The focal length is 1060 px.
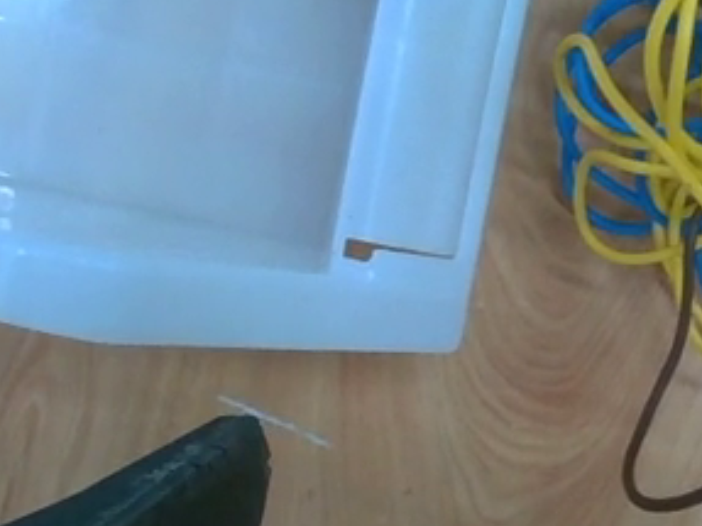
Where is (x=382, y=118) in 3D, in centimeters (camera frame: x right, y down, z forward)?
(0.5, -2.0, 15.3)

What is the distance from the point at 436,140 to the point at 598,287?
57mm

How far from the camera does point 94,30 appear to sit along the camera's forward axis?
204 millimetres

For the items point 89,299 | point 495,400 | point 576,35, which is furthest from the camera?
point 495,400

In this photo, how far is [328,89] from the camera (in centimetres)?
19.9

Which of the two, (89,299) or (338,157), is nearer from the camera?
(89,299)

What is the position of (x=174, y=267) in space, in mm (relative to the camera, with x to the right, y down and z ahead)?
(-20, 1, 131)

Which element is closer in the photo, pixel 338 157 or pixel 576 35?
pixel 576 35

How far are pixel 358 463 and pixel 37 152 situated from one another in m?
0.081

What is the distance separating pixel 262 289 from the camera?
138 mm

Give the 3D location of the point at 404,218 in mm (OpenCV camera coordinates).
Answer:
(8, -6, 153)

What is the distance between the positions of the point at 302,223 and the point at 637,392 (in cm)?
7.0

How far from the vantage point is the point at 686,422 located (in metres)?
0.195

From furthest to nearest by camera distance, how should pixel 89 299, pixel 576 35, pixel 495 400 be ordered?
pixel 495 400
pixel 576 35
pixel 89 299

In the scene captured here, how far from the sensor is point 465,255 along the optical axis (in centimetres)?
15.9

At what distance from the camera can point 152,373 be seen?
8.15 inches

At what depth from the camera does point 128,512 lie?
0.368 feet

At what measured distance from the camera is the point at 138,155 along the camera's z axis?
0.668ft

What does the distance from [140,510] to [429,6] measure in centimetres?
8.1

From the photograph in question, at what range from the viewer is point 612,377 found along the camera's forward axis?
19.6cm

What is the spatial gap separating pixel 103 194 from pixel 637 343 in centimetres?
10.2

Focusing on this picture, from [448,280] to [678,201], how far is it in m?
0.049
